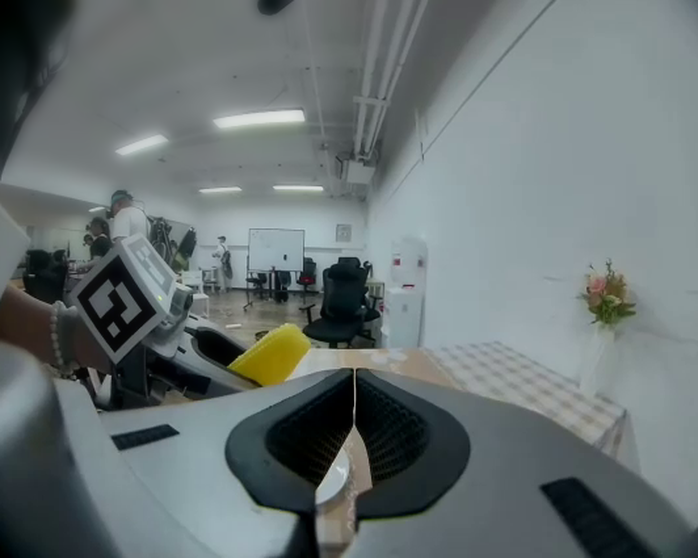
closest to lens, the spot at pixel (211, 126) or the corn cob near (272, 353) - The corn cob near (272, 353).
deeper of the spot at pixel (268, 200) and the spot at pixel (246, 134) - The spot at pixel (268, 200).
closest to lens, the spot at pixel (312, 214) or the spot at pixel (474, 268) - The spot at pixel (474, 268).
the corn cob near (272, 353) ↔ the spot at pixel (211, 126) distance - 4.36 meters.
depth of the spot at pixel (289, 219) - 4.72 meters.
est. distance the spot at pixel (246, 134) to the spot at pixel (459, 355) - 4.25 meters.
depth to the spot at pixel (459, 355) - 0.65 meters.
